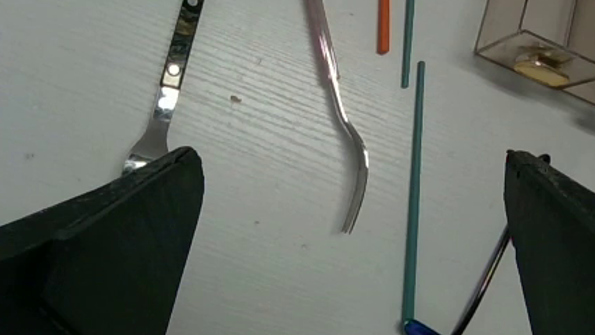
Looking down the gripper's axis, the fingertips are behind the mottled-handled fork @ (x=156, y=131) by 11.2cm.
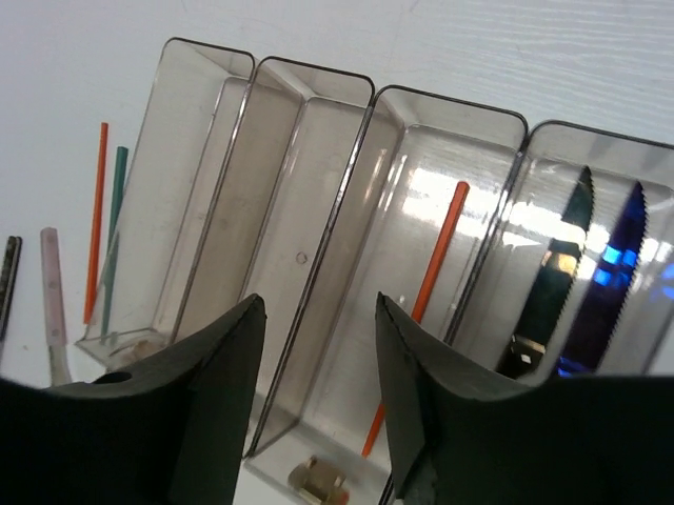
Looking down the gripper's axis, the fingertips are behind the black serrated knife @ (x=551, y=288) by 5.3cm.
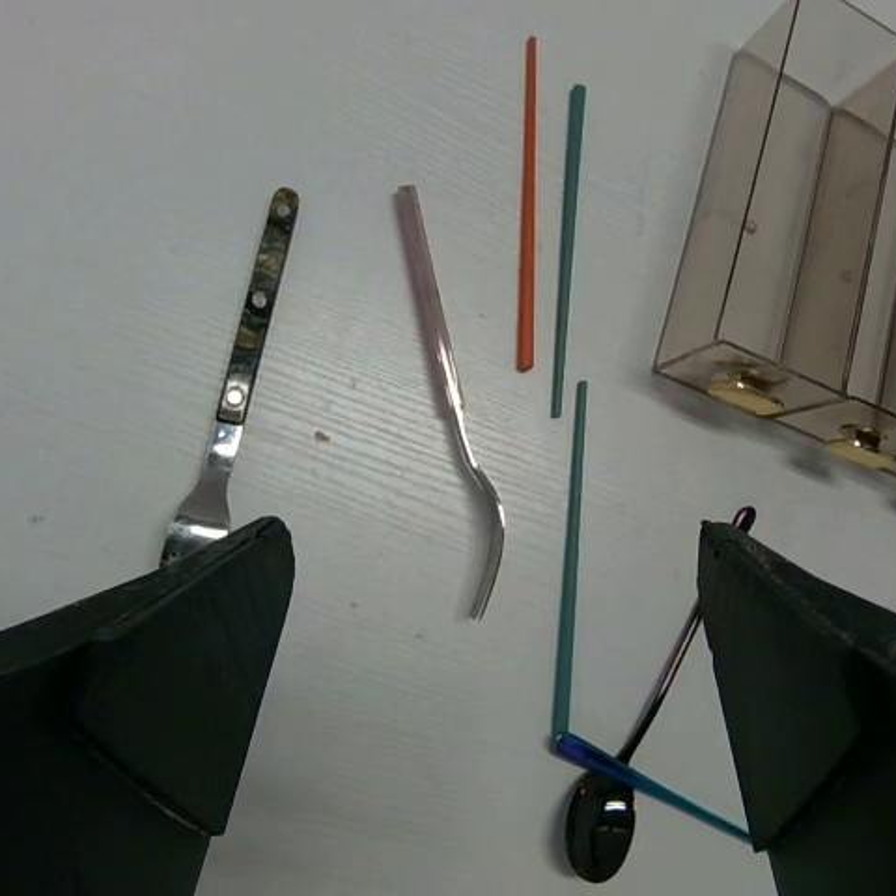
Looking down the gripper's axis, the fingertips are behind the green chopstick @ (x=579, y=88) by 33.5cm.
